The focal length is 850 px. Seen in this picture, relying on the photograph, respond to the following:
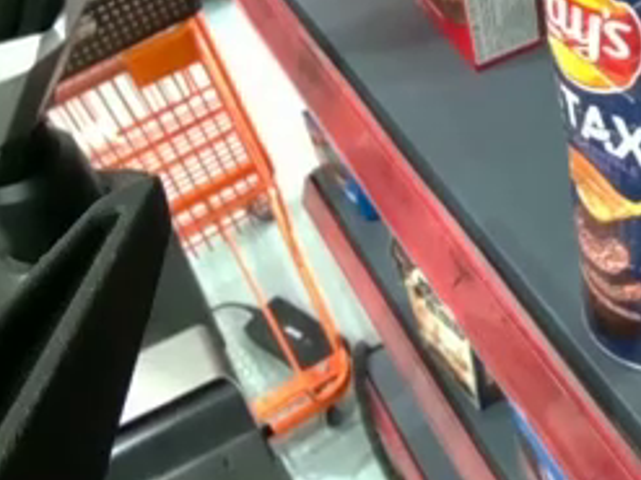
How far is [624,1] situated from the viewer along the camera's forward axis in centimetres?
20.5

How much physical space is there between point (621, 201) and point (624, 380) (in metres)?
0.095

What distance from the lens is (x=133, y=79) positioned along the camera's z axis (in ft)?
2.959

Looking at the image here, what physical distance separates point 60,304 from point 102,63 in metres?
0.821

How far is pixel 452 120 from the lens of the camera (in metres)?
0.461

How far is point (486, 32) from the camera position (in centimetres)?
47.2

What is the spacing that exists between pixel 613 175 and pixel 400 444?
3.650 feet

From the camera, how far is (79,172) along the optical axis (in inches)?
24.43

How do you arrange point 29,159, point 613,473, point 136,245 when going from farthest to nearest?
point 29,159 → point 613,473 → point 136,245

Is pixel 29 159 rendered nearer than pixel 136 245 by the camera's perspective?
No

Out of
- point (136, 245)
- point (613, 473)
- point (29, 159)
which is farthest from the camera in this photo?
point (29, 159)

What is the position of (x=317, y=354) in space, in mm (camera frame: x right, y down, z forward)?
(0, 200, 1500)

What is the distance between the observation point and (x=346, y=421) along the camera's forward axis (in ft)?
4.877

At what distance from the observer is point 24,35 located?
1.634 feet

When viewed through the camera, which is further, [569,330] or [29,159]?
[29,159]

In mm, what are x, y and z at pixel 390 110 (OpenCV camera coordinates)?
(41, -74, 485)

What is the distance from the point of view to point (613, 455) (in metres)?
0.315

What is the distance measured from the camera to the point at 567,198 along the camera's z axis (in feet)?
1.302

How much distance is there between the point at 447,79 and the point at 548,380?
0.209 meters

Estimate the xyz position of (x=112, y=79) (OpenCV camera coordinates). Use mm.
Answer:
(-205, -162, 890)

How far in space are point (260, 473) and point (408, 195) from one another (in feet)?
0.630

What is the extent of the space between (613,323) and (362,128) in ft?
0.721
